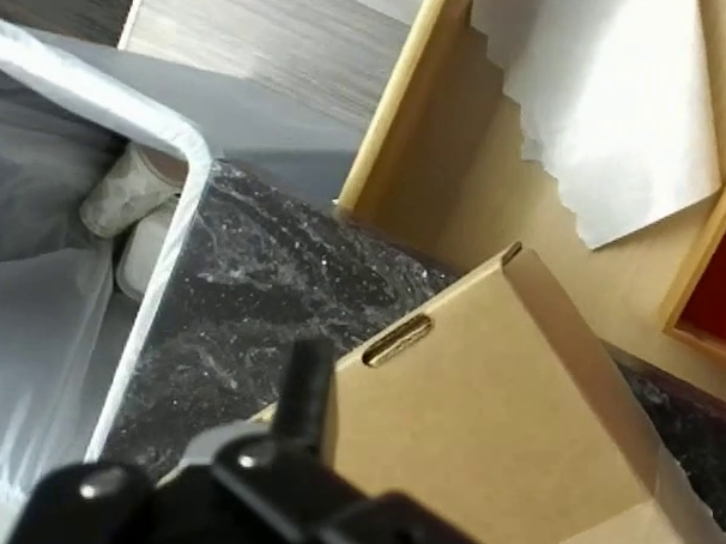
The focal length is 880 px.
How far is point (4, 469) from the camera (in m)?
0.742
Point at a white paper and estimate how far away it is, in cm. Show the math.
Pixel: (584, 11)
Edges: (505, 73), (699, 14)
Size in pixels = √((699 - 505)² + (73 - 14)²) = 203 px
Real size ≈ 12.7 cm
Depth = focal length · real size / size in pixels = 880 · 12.7 / 203 = 55.1 cm
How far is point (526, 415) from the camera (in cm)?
38.5
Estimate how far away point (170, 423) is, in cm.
52.3
